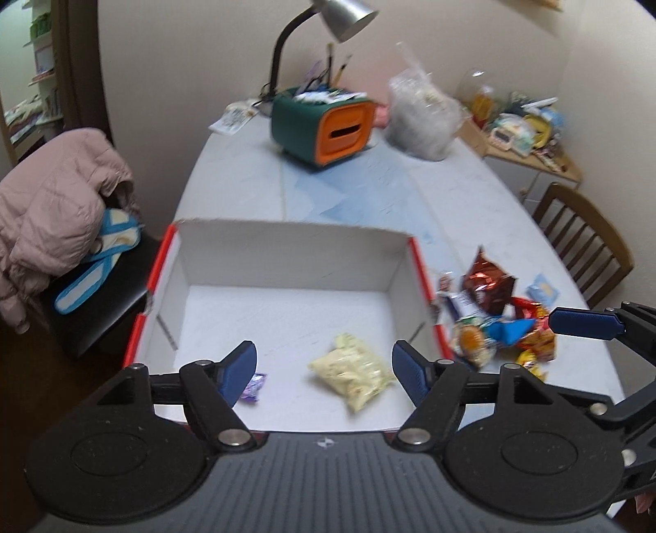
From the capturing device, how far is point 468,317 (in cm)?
37.3

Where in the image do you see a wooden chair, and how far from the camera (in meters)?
(582,242), 0.847 meters

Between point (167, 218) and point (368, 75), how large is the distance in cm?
100.6

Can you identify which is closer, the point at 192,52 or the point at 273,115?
the point at 273,115

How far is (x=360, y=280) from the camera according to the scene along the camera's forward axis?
40.0 cm

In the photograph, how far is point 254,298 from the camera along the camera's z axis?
0.38 meters

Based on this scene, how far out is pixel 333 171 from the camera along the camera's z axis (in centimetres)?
61.4

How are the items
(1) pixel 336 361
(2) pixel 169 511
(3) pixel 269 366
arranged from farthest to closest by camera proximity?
(3) pixel 269 366 > (1) pixel 336 361 > (2) pixel 169 511

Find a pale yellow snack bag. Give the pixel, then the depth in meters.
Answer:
(353, 369), 0.296 meters

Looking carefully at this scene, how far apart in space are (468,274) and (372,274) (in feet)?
0.49

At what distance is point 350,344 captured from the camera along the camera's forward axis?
32.0cm

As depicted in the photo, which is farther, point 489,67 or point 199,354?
point 489,67

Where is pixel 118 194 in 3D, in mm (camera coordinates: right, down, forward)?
(-679, -259, 822)

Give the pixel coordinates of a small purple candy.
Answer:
[252, 386]

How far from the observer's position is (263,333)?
352 mm

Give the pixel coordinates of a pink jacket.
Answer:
[53,205]

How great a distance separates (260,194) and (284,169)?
9.7cm

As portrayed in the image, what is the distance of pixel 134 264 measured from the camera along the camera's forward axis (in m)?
0.75

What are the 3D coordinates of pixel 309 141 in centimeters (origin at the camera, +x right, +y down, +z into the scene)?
(-2.8, -24.8, 53.9)

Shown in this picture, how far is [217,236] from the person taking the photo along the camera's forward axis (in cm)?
33.1

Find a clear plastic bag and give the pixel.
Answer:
[427, 119]

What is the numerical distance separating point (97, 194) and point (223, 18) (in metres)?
0.65

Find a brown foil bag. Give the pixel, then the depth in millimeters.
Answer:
(488, 283), 382 millimeters
